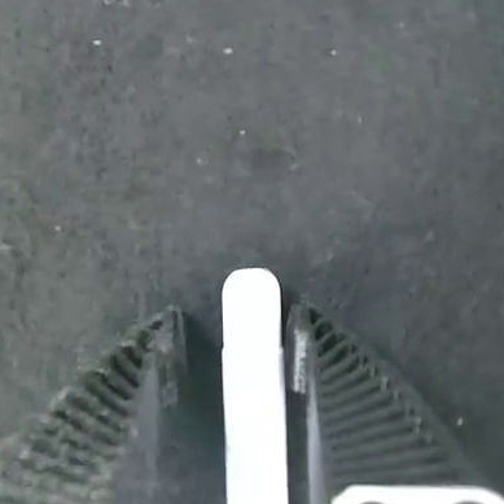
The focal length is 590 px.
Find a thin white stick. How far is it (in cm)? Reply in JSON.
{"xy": [253, 402], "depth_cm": 11.3}
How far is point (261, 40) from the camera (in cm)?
11.5
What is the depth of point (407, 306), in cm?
12.1
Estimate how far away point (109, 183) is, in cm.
11.7
